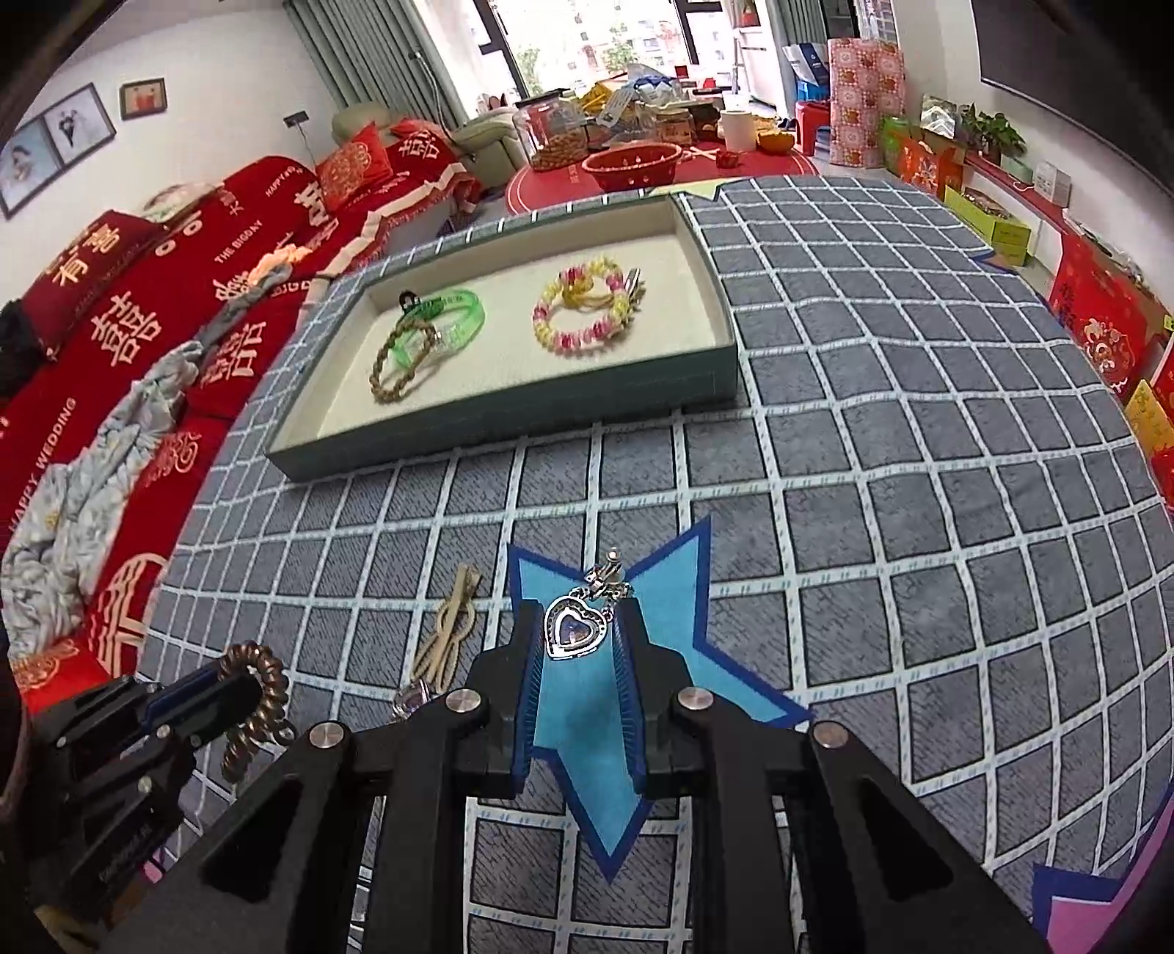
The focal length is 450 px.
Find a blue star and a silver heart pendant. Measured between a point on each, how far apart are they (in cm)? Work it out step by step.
Blue star: at (577, 733), depth ≈ 14.7 cm
Silver heart pendant: at (572, 627), depth ≈ 13.1 cm
Offset in the image plane ≈ 4.6 cm
Depth offset = 14.7 − 13.1 = 1.6 cm
Straight-line distance = √(offset in the image plane² + depth offset²) = √(4.6² + 1.6²) = 4.9 cm
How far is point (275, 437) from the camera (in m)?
0.260
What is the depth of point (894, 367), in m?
0.190
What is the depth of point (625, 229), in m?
0.317
